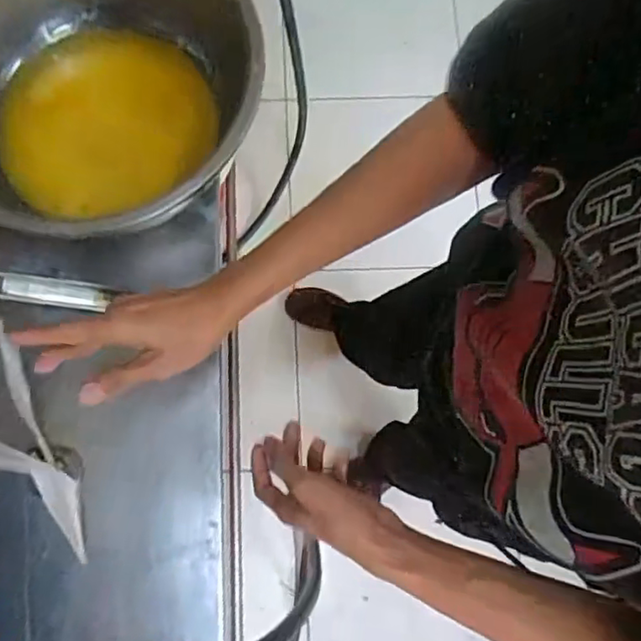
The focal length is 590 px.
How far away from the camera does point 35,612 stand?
0.547 meters

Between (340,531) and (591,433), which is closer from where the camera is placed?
(591,433)

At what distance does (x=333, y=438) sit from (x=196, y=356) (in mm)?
1088

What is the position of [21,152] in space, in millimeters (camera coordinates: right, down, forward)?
(-344, -193, 655)

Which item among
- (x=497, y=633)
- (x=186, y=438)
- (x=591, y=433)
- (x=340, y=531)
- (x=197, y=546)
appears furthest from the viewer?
(x=186, y=438)

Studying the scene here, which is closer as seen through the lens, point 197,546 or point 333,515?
point 333,515

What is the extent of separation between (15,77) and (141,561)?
545mm

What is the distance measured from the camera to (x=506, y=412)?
0.397 metres

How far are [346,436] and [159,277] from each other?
90.6 cm

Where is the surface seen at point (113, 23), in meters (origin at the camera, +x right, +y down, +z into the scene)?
(-0.239, -0.341, 0.668)

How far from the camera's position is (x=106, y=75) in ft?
2.172

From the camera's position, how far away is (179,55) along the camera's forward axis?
685 millimetres

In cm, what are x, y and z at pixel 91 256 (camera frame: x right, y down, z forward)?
(-26.2, -7.3, 65.4)

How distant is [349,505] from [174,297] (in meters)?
0.199

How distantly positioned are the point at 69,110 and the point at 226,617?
57.4 centimetres

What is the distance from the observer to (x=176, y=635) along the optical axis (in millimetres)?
562

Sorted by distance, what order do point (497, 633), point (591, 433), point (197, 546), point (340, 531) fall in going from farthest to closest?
point (197, 546), point (340, 531), point (497, 633), point (591, 433)

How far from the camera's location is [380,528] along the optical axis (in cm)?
43.0

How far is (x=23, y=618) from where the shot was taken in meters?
0.541

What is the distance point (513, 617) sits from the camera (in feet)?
1.305

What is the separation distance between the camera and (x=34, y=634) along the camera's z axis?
537mm

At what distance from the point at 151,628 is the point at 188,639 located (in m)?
0.038

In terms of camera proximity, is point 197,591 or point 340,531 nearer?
point 340,531
